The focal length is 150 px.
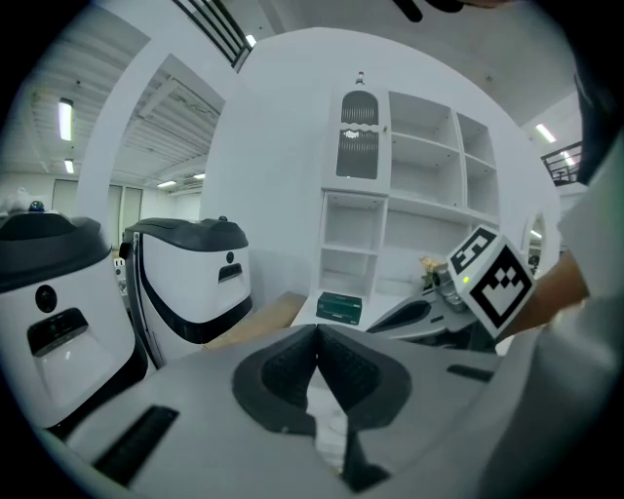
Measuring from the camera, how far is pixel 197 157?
270.7cm

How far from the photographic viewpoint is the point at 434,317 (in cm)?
12.5

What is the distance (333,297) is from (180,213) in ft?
21.257

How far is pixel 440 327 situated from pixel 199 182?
563.2cm

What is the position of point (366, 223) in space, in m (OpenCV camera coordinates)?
(0.319, -0.153, 0.847)

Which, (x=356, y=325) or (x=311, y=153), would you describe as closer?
(x=356, y=325)

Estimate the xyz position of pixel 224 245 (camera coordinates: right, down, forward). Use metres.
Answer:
(-0.394, -0.017, 0.599)

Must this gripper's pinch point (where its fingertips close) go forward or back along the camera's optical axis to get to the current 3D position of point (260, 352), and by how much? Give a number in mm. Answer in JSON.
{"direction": "back", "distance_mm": 45}

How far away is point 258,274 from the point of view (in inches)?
41.17

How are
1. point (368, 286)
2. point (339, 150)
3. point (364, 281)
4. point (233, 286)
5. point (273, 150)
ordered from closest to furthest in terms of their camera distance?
point (339, 150), point (233, 286), point (368, 286), point (364, 281), point (273, 150)

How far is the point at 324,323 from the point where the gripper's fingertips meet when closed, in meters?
0.436

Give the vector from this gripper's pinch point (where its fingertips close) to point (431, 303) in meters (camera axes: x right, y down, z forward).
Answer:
(0.137, 0.013, 0.035)

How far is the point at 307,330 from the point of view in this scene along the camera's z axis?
97mm

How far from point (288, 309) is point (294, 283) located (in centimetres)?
27.6

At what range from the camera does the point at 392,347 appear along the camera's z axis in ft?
0.215

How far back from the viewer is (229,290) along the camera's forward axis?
0.647m

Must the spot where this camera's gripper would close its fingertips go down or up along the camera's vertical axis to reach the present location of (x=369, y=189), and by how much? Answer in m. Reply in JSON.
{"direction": "up", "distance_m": 0.312}

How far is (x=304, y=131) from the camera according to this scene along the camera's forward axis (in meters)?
0.884

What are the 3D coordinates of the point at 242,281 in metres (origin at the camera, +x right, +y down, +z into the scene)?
(-0.386, 0.176, 0.748)

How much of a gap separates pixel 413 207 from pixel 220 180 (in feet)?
4.702

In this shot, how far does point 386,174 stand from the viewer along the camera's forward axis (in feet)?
1.864

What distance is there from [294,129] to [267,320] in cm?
123.4

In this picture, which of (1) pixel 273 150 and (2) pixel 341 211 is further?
(1) pixel 273 150

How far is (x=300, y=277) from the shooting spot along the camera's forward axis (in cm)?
96.7

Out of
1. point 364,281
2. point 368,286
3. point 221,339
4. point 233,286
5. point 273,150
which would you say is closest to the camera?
point 221,339

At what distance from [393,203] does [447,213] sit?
0.310 m

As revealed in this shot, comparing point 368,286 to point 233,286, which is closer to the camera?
point 233,286
